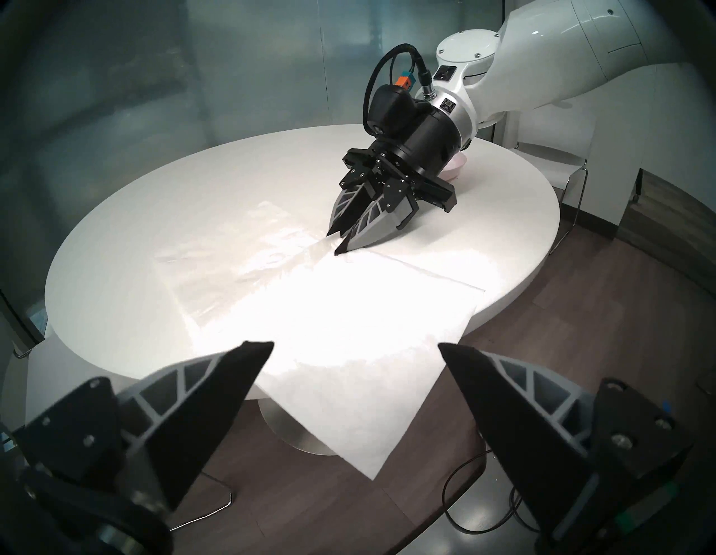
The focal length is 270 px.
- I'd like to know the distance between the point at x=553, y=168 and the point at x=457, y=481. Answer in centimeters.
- Roughly 157.9 cm.
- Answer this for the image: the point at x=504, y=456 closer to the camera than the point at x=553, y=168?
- Yes.
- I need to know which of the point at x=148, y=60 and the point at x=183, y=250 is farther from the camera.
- The point at x=148, y=60.
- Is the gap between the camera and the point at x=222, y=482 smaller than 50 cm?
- No.
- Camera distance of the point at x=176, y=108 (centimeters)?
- Roughly 73.1 cm.
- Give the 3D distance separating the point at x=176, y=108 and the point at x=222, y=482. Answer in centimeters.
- Roughly 110.0 cm.
